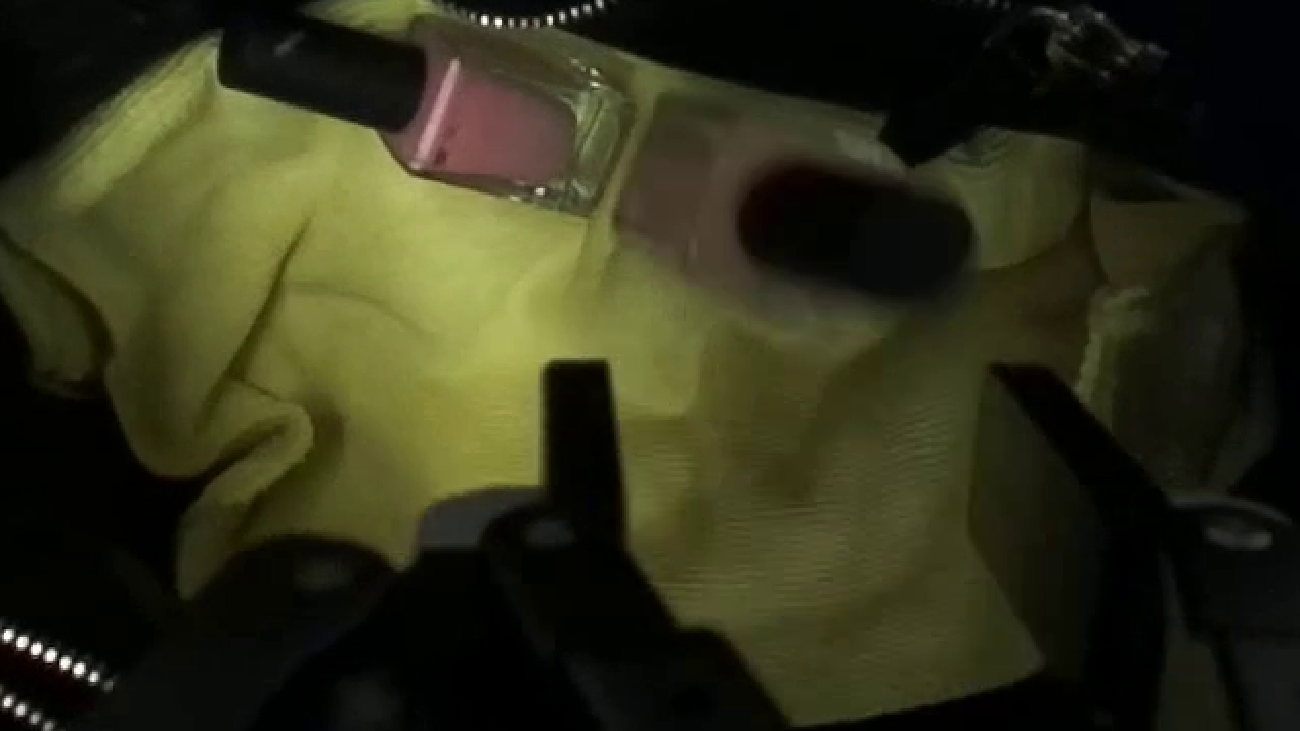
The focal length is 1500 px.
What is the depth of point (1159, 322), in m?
0.25
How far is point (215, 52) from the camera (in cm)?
29.8
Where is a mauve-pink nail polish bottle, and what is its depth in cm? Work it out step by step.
Pixel: (498, 113)
Edges: (221, 42), (619, 148)
Apparent size = √((619 − 221)² + (148 − 42)²) = 412 px
Real size ≈ 8.1 cm
Distance from the camera = focal length × real size / apparent size = 1500 × 8.1 / 412 = 29.5 cm
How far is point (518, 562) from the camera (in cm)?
12.2
